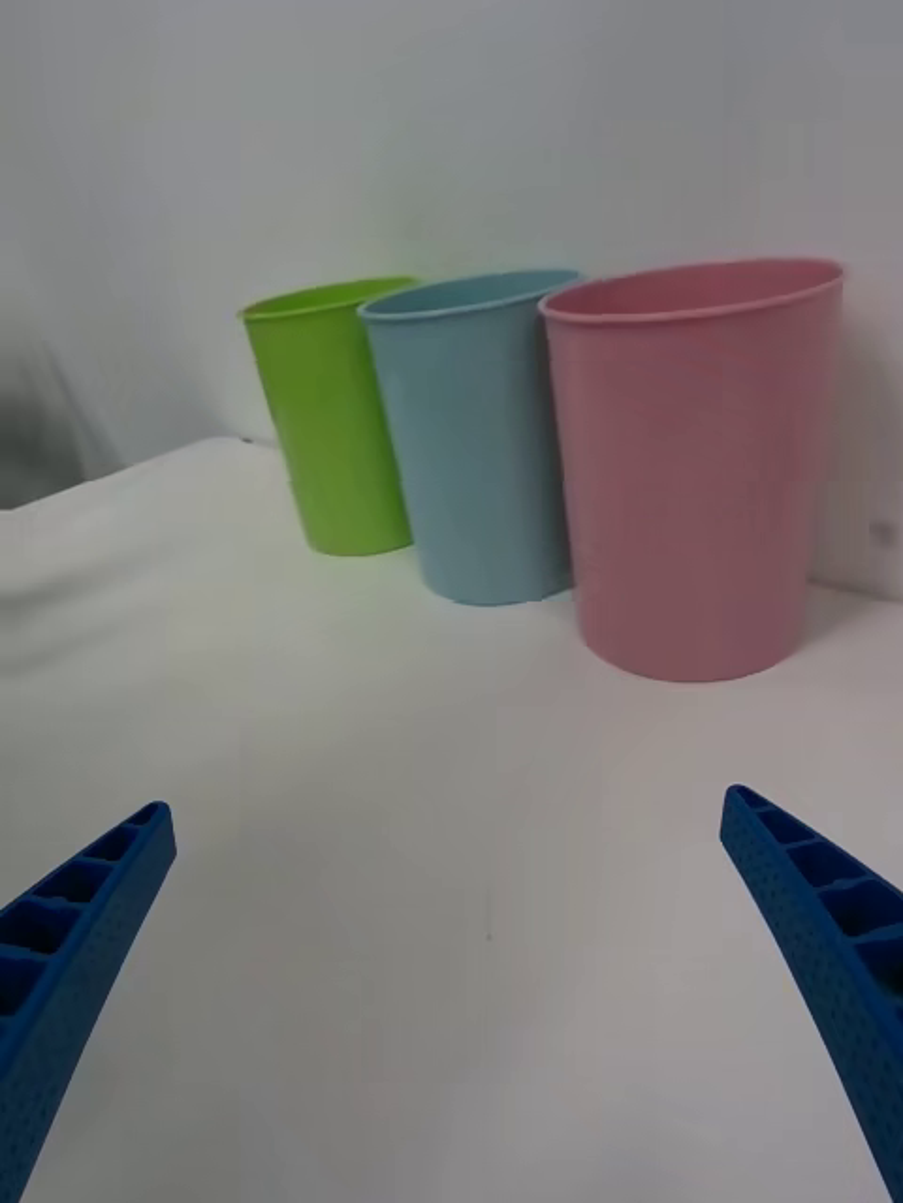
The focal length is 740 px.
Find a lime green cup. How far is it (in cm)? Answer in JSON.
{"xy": [337, 416], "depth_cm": 62.0}
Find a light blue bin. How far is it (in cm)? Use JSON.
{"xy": [473, 435], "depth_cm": 50.7}
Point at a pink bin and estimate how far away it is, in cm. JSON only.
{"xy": [698, 472], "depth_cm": 39.3}
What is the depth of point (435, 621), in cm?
57.3
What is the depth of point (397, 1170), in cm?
25.5
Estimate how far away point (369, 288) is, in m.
0.70
